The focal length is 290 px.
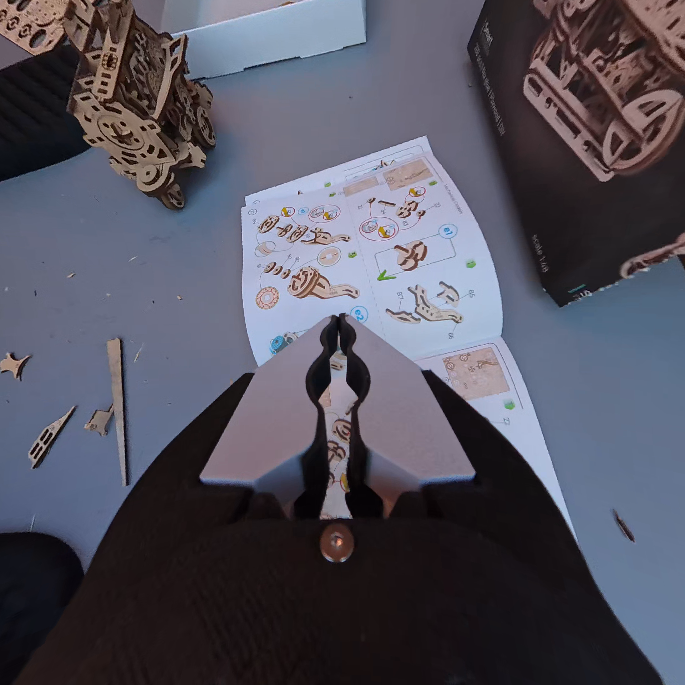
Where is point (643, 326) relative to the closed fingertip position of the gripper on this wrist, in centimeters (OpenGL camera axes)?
(16.3, -0.5, -0.1)

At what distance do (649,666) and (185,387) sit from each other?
0.722 ft

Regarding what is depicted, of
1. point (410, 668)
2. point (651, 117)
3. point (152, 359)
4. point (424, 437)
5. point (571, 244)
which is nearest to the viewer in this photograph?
point (410, 668)

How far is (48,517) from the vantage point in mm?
196

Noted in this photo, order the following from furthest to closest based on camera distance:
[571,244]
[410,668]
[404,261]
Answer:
1. [404,261]
2. [571,244]
3. [410,668]

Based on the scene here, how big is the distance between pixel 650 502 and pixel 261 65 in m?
0.407

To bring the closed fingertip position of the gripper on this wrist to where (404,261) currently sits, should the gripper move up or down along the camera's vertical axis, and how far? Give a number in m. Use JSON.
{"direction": "up", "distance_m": 0.038}

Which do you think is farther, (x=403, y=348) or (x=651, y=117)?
(x=403, y=348)

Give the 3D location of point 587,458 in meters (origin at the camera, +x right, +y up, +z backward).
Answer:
(0.124, -0.059, -0.146)

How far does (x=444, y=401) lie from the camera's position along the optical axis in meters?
0.084

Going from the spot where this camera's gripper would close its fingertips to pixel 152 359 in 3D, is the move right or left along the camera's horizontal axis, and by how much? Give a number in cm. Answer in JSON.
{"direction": "left", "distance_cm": 13.6}

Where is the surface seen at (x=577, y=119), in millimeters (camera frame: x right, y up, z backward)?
(106, 101, -130)

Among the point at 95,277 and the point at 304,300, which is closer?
the point at 304,300

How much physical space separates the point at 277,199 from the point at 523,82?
0.163m

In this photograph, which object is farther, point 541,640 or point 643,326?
point 643,326

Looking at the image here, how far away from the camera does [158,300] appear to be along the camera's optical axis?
0.220 metres

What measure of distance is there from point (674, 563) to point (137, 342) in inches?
13.02

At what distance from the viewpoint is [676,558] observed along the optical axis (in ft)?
0.429

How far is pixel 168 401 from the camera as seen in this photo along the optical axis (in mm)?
199

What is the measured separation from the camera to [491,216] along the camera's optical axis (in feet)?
0.603

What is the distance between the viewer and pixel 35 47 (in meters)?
0.329

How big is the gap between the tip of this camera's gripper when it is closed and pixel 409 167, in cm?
12.7

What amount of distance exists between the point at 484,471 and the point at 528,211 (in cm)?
16.0

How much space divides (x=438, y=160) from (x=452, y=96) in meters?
0.055

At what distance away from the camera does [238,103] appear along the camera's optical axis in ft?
0.821

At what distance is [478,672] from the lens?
3.8cm

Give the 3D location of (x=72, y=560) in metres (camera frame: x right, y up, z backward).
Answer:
(-0.171, -0.138, -0.182)
